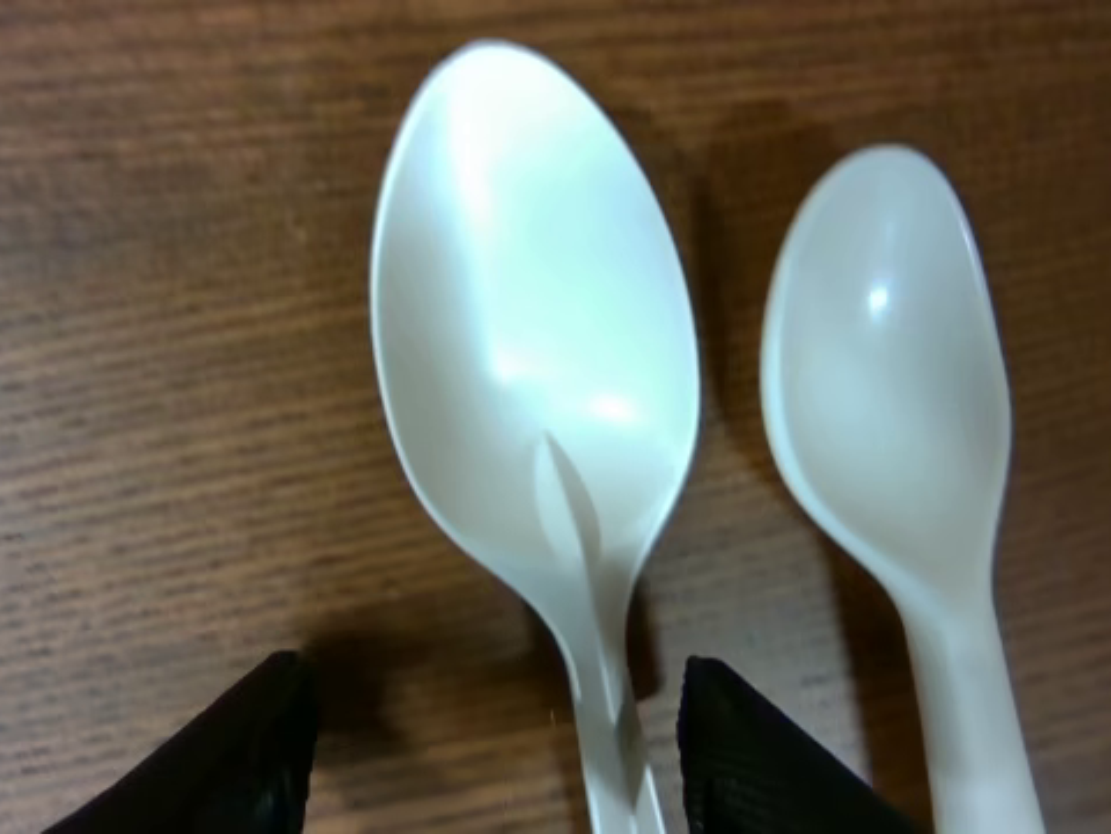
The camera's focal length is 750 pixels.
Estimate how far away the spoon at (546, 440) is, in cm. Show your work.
Real span ≈ 3.5 cm
Edge pixels: (404, 464), (697, 415)
Apparent span = √((697 - 404)² + (464 - 415)²) = 297 px
Distance from the camera = focal length × real span / apparent span = 750 × 3.5 / 297 = 8.8 cm
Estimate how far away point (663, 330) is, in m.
0.088
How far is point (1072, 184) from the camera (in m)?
0.108
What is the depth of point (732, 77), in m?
0.100
